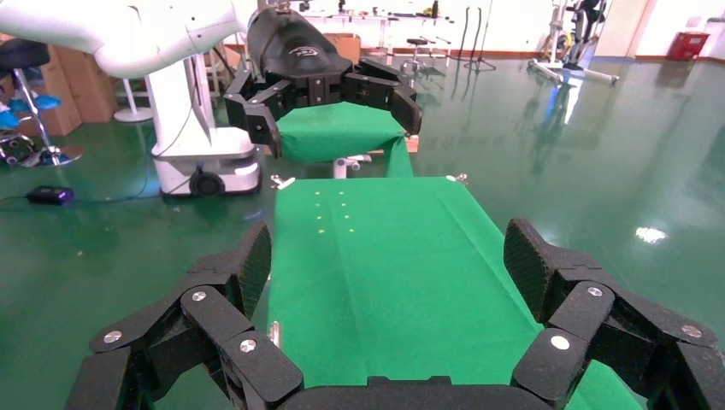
**Question:** hey which is further back, the point at x=173, y=214 or the point at x=468, y=317
**Answer:** The point at x=173, y=214

**Question:** whats closer to the camera the point at x=645, y=137 or the point at x=104, y=171
**Answer:** The point at x=104, y=171

**Question:** Give me the depth of the point at x=341, y=358. Give it in feet. No need to be exact.
**Answer:** About 2 feet

**Question:** What's the length of the vector from the point at x=468, y=317 to the point at x=104, y=171, in feet? No need to be exact.
**Answer:** About 8 feet

